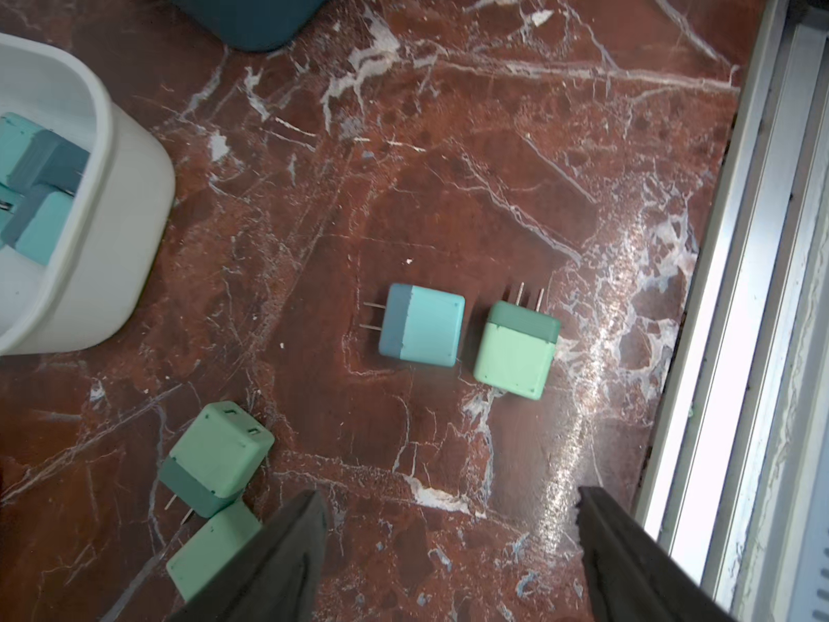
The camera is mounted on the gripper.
Q: Please report the distance between the fingertips and the dark blue bin at <253, 24>.
A: About 289 mm.
Q: Relative to the hand, does the white bin at <87, 288> fall on the left or right?
A: Left.
Q: Give me the range from the camera to the white bin at <87, 288>.
A: About 190 mm.
Q: In the wrist-mounted camera's picture, how far above or below the tool's aim does the white bin at <87, 288> appear?
A: Up 11 mm.
